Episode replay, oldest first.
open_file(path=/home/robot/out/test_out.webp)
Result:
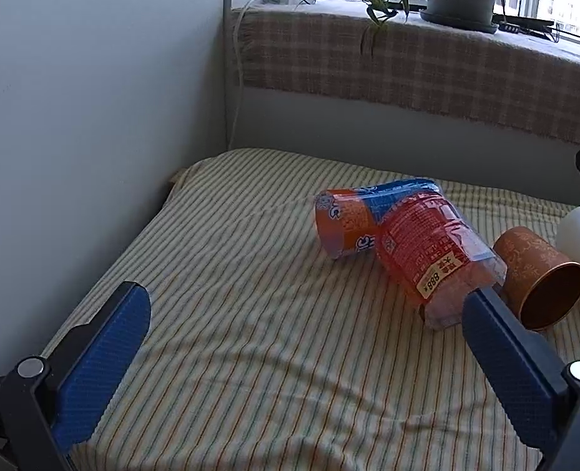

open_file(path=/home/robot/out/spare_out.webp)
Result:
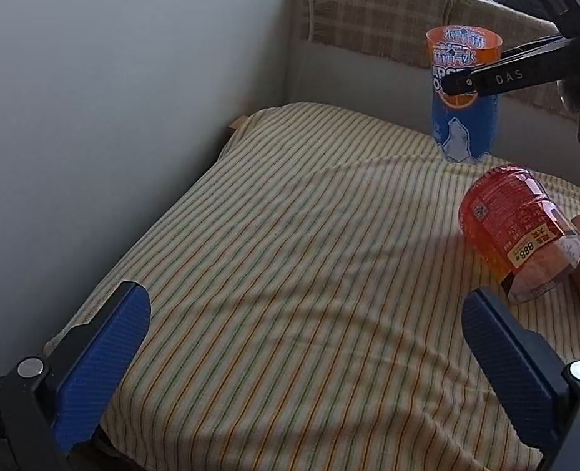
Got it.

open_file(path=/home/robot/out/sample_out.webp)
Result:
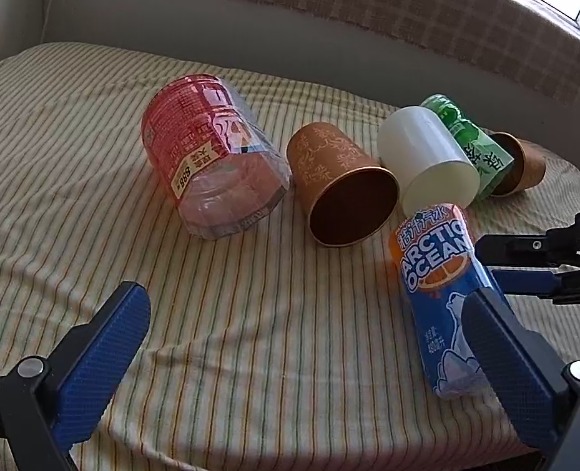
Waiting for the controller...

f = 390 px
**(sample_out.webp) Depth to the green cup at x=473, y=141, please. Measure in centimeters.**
34.6 centimetres

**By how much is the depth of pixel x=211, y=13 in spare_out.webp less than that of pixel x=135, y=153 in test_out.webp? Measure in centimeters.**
7.7 centimetres

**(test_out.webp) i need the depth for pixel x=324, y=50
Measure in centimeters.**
52.9 centimetres

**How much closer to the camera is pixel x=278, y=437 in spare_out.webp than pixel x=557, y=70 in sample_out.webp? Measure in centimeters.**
31.2 centimetres

